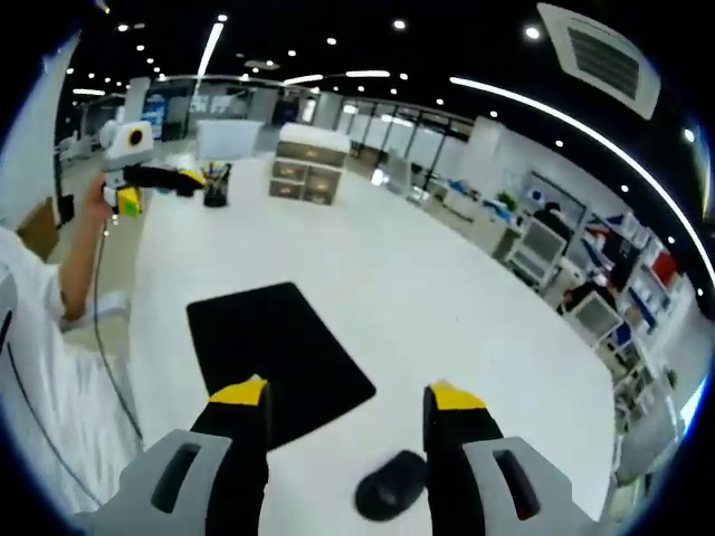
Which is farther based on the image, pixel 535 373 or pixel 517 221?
pixel 517 221

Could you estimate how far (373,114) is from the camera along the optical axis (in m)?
5.912

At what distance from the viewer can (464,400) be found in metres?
0.084

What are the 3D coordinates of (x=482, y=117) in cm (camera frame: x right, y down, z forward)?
(287.9, -352.8, 378.8)

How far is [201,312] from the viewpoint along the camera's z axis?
0.315 m

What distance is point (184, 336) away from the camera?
0.893 ft

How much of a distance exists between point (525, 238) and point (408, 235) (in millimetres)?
1790

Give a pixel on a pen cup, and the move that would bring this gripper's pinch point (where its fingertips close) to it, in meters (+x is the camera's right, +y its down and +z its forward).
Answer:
(216, 190), offset (-0.413, -0.310, 0.457)

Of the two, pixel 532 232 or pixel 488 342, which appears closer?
pixel 488 342

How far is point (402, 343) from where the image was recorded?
1.270 ft

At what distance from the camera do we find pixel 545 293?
1.858 metres

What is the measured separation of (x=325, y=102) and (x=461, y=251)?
23.652 ft

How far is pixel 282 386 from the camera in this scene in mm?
269

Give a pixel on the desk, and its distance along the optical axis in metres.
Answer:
(425, 290), 0.539 metres

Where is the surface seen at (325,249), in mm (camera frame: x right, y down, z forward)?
(-64, -65, 566)

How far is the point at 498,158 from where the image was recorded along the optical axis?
392.2 centimetres

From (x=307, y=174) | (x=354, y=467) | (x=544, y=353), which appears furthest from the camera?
(x=307, y=174)

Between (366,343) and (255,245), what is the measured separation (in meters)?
0.328

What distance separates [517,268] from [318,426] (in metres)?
2.378

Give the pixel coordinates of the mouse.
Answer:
(390, 485)
